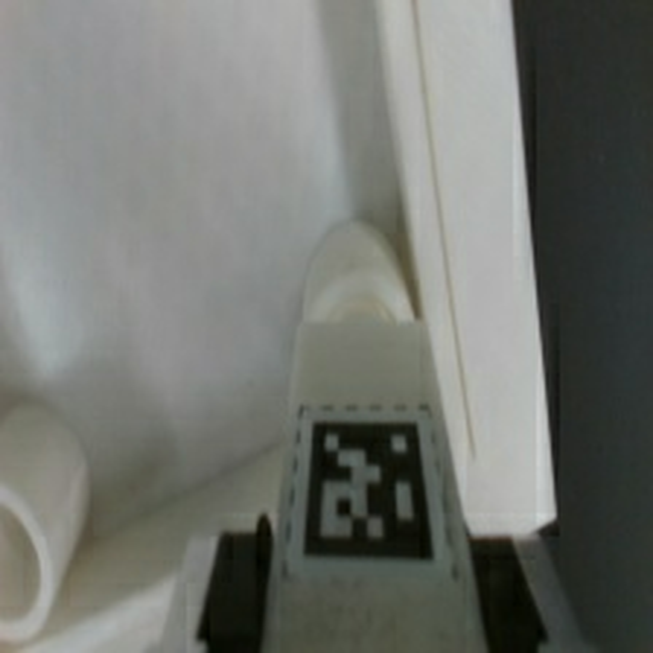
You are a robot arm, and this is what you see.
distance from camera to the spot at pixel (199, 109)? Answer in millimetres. 137 millimetres
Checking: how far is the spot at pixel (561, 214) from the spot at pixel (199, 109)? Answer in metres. 0.113 metres
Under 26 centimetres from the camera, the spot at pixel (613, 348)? yep
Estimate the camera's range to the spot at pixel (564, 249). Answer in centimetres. 14.8 centimetres
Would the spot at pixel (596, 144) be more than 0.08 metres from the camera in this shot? yep
